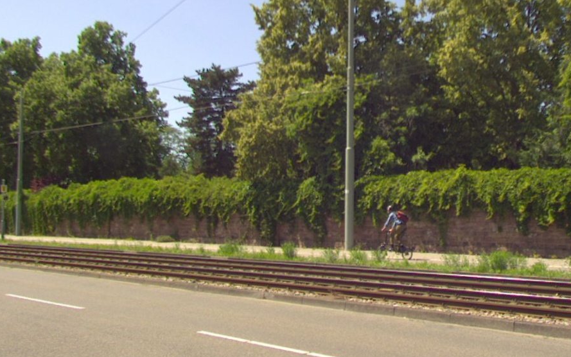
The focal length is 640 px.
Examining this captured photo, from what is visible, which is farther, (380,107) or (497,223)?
(380,107)

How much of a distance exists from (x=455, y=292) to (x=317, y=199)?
15164 millimetres

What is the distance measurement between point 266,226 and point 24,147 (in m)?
35.1

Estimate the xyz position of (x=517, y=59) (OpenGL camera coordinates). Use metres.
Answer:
(10.33, 5.15, -27.92)

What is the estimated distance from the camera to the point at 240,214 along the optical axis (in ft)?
103

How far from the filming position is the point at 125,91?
48.9 metres

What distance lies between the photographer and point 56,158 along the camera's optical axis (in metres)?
54.8

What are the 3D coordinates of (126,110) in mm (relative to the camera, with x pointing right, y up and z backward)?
(-12086, 5049, -50415)

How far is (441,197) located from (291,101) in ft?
28.6

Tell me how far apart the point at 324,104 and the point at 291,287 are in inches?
593

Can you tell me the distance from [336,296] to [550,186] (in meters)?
12.3

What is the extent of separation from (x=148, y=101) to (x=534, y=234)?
145ft

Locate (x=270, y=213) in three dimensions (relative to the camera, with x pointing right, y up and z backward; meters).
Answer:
(-0.66, -1.57, -29.49)

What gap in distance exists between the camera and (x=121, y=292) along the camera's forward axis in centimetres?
1220

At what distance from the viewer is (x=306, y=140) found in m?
27.6

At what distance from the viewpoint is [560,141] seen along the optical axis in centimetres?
2327

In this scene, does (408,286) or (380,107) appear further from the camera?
(380,107)

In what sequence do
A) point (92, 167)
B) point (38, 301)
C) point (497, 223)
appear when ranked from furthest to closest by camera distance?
1. point (92, 167)
2. point (497, 223)
3. point (38, 301)

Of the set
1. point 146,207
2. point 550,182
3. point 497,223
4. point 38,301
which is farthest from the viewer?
point 146,207

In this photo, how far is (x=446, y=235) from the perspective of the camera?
76.1ft

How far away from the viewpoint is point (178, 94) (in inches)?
2541

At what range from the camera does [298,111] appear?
27.8 metres

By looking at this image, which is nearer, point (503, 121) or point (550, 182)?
point (550, 182)
